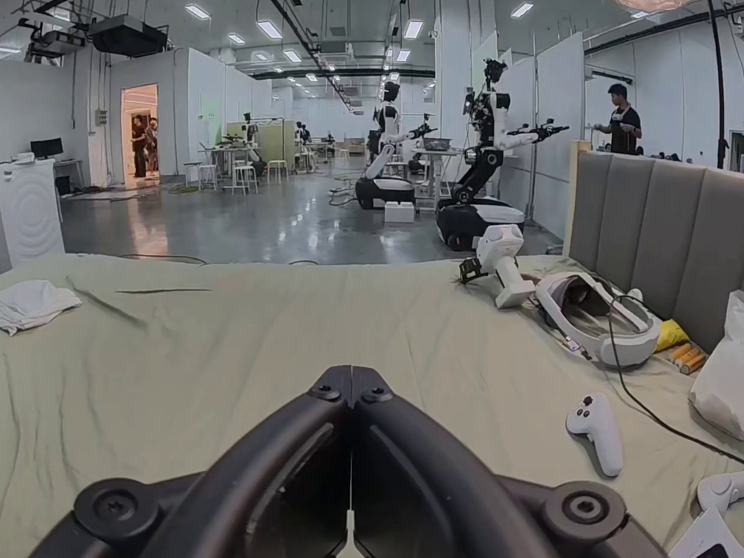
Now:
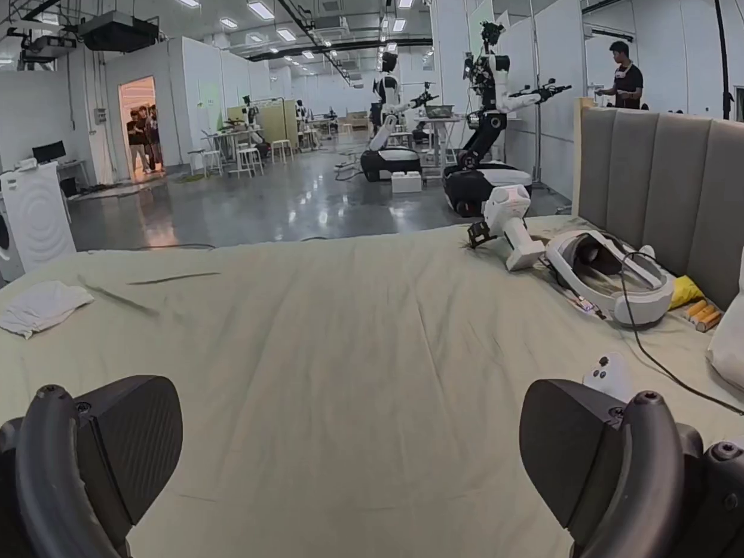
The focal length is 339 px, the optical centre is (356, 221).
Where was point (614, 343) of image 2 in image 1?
[598, 383]
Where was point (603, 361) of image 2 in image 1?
[587, 400]
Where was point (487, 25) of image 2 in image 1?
[490, 63]
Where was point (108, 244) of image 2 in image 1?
[97, 248]
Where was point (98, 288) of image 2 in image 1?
[86, 292]
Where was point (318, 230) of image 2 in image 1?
[307, 253]
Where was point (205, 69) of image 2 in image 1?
[208, 82]
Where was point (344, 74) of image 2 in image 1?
[345, 100]
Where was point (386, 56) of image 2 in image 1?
[388, 85]
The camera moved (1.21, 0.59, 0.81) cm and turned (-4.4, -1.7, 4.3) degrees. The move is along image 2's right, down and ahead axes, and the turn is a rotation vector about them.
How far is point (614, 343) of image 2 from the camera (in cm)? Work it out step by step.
In image 1: (598, 383)
Lens distortion: too large to triangulate
Estimated depth ≈ 41.6 cm
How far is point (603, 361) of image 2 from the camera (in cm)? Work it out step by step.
In image 1: (587, 400)
Lens distortion: too large to triangulate
Estimated depth ≈ 34.8 cm
